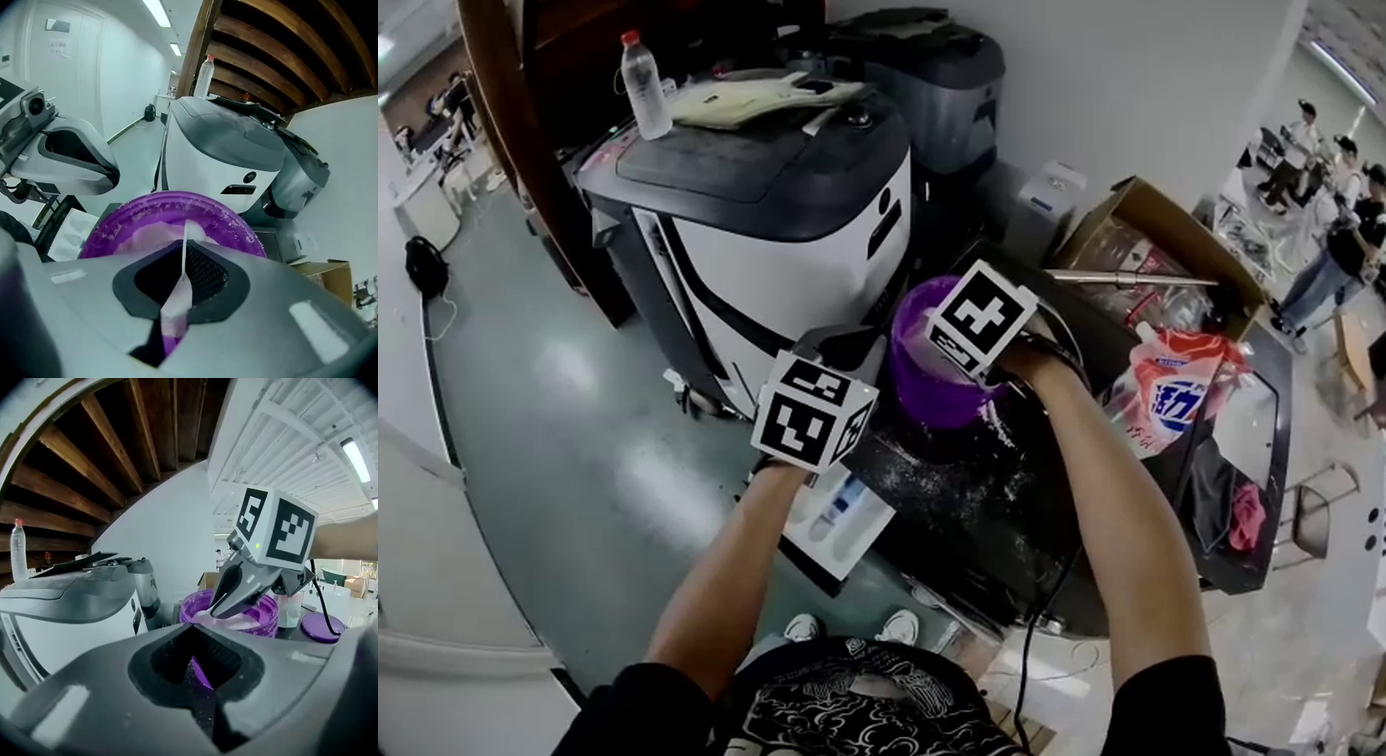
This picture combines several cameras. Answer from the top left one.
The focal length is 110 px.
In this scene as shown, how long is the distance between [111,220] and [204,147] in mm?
272

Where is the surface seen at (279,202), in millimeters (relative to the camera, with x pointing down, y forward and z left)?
(95, 665, -637)

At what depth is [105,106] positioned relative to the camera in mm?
1357

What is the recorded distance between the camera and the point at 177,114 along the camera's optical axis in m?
0.349

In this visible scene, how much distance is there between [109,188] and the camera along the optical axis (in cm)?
8.9

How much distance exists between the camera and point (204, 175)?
0.344 metres

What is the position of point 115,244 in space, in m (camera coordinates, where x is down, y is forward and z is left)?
(0.066, 0.109, 0.085)

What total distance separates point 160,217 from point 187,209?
0.036m

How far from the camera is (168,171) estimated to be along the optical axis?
46.5cm

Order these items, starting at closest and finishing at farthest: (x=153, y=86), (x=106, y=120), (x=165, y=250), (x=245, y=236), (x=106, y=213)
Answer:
(x=165, y=250) < (x=245, y=236) < (x=106, y=213) < (x=106, y=120) < (x=153, y=86)

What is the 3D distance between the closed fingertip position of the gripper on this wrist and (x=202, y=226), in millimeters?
51

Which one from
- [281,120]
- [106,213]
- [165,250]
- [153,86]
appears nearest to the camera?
[165,250]

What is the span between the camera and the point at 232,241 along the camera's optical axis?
12.8 centimetres

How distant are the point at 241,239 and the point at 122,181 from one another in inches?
63.58

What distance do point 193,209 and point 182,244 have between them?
0.046 meters

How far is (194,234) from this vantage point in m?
0.125

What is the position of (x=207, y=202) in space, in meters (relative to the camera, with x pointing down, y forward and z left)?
(0.015, 0.126, -0.021)

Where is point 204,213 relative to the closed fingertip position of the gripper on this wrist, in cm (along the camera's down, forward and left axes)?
(-1.9, 2.8, -2.8)

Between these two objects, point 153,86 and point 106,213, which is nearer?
point 106,213

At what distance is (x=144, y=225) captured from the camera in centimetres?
13.4

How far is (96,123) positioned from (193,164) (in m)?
2.058

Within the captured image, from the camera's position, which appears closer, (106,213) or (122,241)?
(122,241)

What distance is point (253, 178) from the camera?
1.203 feet

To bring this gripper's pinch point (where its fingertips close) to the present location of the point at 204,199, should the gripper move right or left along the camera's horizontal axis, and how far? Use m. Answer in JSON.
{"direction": "right", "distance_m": 0.026}

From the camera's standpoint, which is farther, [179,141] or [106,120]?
[106,120]

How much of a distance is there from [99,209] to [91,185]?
54.93 inches

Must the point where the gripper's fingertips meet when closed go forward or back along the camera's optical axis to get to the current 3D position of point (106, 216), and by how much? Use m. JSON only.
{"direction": "forward", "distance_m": 0.118}
